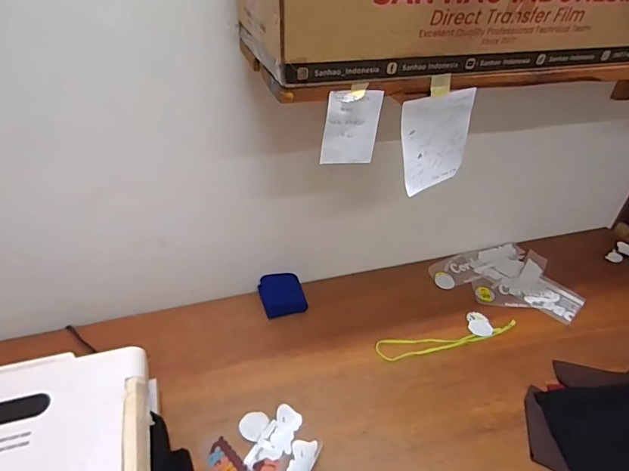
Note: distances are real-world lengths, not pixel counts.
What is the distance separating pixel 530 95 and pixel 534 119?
78 millimetres

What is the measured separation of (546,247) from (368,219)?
0.632 meters

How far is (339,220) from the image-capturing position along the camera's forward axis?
1159mm

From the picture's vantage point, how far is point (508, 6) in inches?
21.99

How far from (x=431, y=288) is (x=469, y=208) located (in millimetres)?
302

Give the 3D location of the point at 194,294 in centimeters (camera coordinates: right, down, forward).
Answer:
(-31.7, 15.7, 113.1)

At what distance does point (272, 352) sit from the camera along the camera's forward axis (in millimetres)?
1022

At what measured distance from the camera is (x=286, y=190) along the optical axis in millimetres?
1092

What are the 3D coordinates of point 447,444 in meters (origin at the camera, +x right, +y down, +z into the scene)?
(0.268, 0.420, 0.862)

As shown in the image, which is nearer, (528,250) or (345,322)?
(345,322)

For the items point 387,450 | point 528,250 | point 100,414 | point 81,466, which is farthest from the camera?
point 528,250

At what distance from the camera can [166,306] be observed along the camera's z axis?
1.119 m

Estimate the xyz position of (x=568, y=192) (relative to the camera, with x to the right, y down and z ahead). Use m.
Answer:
(0.810, -0.139, 1.368)

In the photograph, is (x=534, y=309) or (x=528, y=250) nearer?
(x=534, y=309)

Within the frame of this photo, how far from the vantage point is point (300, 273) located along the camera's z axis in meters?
1.182

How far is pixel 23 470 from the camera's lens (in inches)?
24.70

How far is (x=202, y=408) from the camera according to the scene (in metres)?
0.897

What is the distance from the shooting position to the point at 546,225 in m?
1.405

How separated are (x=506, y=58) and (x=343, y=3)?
26.5cm

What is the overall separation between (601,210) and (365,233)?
848mm

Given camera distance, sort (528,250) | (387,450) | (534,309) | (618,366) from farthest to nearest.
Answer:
(528,250) > (534,309) > (618,366) > (387,450)

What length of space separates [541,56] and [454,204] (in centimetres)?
70.9
